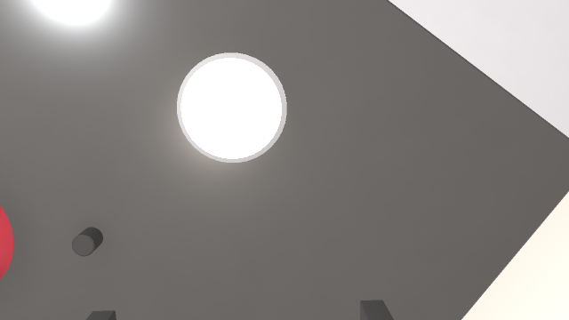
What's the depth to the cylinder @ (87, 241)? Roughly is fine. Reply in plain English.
The camera is separated from the cylinder @ (87, 241) by 0.40 m.
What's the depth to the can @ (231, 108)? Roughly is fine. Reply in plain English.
The camera is separated from the can @ (231, 108) by 0.37 m.
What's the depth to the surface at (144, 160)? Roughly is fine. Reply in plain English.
The camera is separated from the surface at (144, 160) by 0.41 m.
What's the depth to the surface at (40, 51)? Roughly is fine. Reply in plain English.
The camera is separated from the surface at (40, 51) by 0.40 m.
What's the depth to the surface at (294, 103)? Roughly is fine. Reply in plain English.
The camera is separated from the surface at (294, 103) by 0.41 m.
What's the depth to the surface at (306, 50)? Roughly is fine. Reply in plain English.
The camera is separated from the surface at (306, 50) by 0.40 m.
